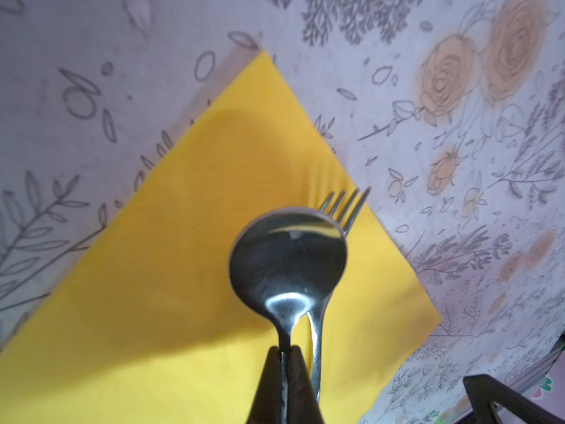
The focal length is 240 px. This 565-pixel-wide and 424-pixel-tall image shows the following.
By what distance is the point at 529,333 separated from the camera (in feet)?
0.945

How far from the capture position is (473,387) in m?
0.133

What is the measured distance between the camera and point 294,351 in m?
0.086

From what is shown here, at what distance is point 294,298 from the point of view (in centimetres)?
7.5

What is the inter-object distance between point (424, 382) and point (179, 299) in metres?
0.239

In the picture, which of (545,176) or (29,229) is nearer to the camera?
(29,229)

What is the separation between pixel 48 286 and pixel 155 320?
30 mm

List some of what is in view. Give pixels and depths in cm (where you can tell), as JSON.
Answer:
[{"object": "spoon", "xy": [288, 257]}, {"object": "napkin", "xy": [157, 275], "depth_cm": 7.5}, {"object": "fork", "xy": [344, 207], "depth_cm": 9.6}]

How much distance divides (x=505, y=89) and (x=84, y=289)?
0.184 metres

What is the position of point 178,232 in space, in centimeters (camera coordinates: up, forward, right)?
(-0.6, 7.4, -3.2)

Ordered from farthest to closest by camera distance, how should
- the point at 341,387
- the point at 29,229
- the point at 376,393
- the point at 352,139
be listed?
the point at 376,393
the point at 341,387
the point at 352,139
the point at 29,229

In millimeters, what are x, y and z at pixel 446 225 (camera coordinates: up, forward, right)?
(-8, 133, 93)

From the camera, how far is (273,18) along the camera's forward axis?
0.067 metres

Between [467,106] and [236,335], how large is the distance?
13.8 cm

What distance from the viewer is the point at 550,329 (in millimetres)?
324

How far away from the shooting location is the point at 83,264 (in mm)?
66

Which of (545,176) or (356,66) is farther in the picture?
(545,176)

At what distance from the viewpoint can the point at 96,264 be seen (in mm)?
67
